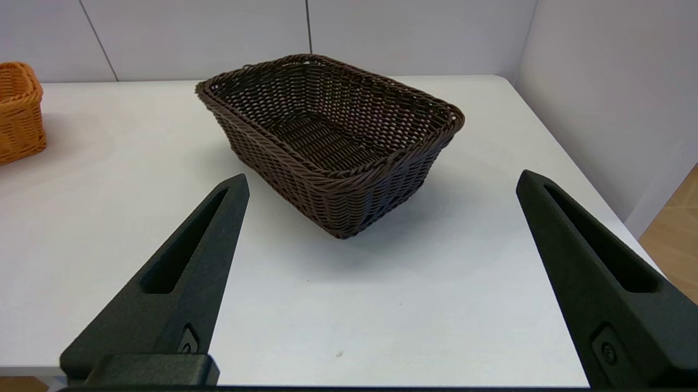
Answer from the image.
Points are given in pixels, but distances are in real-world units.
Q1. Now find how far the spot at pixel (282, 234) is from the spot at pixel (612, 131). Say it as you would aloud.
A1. Forty-three centimetres

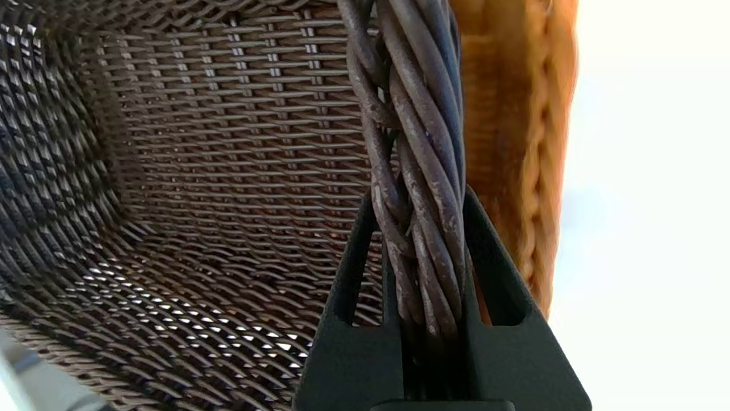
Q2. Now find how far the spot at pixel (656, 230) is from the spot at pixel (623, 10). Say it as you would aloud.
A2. Thirteen centimetres

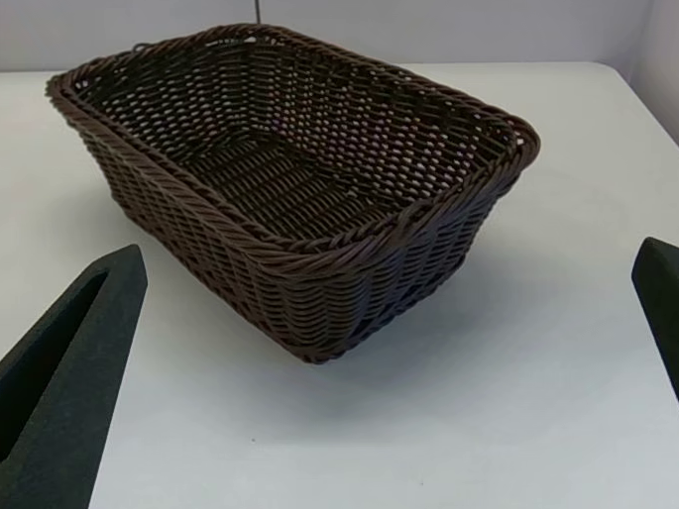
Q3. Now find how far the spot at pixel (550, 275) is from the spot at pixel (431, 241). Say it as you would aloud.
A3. Twelve centimetres

